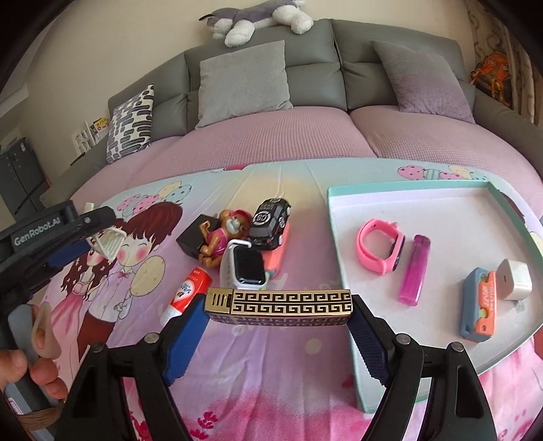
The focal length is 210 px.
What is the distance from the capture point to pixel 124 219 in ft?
1.118

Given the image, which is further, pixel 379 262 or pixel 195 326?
pixel 379 262

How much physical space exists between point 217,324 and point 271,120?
0.606m

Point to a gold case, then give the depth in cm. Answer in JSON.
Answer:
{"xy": [280, 302], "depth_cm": 10.3}

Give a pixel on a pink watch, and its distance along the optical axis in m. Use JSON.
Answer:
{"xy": [378, 249], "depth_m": 0.198}

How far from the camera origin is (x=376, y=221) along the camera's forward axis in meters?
0.206

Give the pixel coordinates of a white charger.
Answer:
(514, 280)

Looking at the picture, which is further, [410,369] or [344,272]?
[344,272]

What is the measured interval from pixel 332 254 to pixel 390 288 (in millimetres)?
70

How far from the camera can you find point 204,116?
2.310ft

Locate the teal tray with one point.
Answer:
(343, 258)

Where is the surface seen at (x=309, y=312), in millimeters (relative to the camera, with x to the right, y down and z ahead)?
(17, 36, 99)

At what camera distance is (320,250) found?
21.8cm

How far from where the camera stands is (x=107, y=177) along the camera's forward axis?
72.7 cm

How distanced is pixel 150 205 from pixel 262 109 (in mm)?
565

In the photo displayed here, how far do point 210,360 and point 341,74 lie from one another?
3.470 ft

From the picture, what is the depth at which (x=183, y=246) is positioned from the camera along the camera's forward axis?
0.235m

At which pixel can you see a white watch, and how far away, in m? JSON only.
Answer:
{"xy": [243, 265], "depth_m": 0.177}

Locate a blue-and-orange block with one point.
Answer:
[479, 304]

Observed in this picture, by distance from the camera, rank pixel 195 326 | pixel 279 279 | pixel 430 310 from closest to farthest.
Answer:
pixel 195 326 < pixel 430 310 < pixel 279 279

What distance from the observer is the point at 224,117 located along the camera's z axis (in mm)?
699

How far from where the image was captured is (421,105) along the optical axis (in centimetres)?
50.5

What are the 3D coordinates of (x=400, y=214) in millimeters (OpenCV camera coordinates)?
(154, -31, 222)
